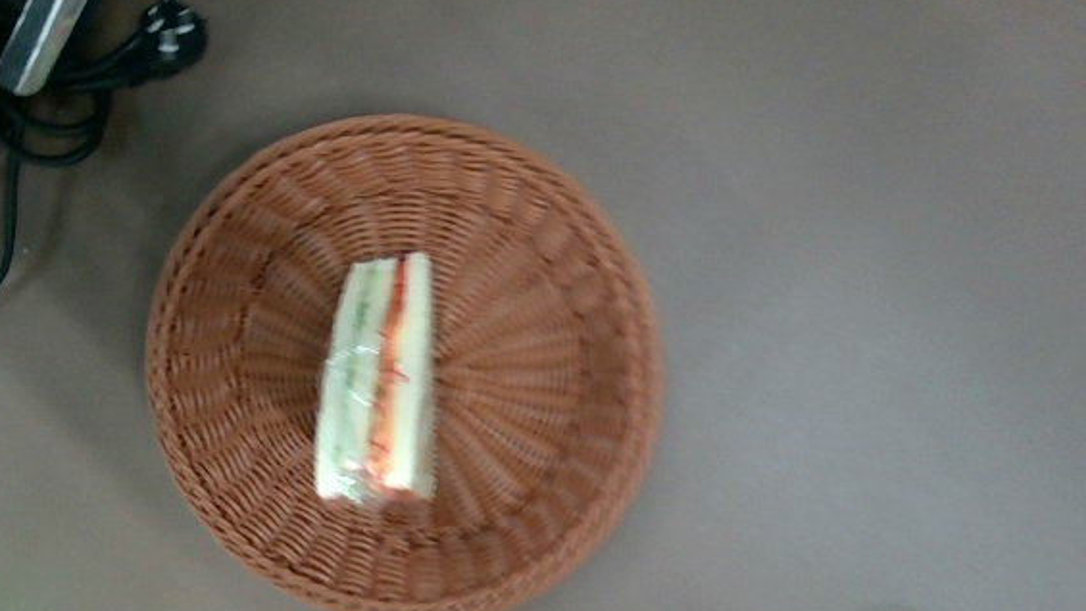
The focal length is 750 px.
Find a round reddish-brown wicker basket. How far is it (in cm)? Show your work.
Pixel: (541, 302)
Endpoints: (147, 369), (660, 369)
Size in the image = 660 - 147 = 513 px
True size ≈ 29.0 cm
Depth = focal length * true size / size in the image = 750 * 29.0 / 513 = 42.4 cm
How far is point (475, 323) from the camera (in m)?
0.448
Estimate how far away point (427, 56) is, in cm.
43.9
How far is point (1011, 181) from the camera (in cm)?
43.3
